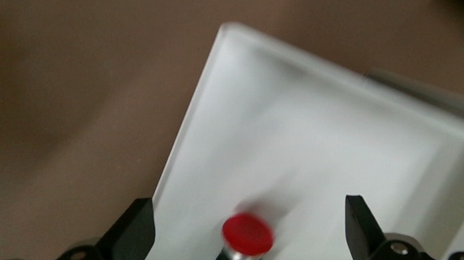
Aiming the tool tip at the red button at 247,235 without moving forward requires 1 cm to the left and 7 cm down.
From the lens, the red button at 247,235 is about 25 cm away.
